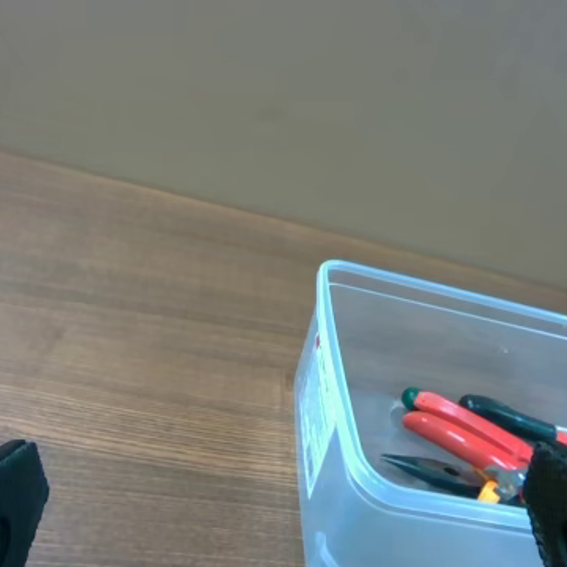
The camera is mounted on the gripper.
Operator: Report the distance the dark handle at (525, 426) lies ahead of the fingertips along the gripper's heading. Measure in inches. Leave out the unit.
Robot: 8.5
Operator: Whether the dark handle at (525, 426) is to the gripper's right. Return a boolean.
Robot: true
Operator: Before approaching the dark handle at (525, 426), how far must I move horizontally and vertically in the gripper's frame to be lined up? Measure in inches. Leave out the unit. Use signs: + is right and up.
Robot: (6.7, -7.2)
